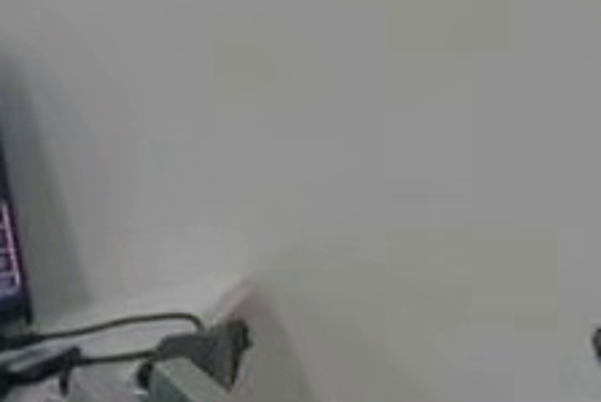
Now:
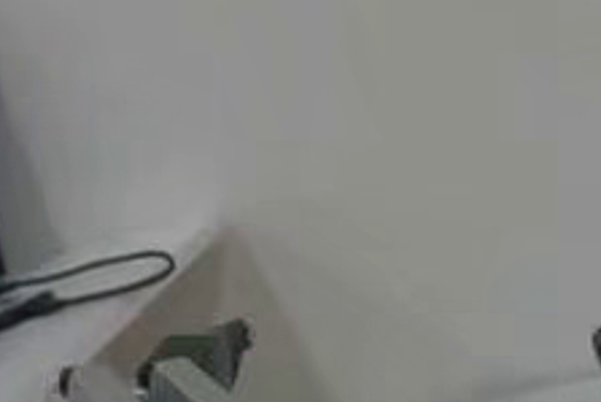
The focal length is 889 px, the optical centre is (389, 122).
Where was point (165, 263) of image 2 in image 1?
[193, 326]
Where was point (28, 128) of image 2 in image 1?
[65, 177]
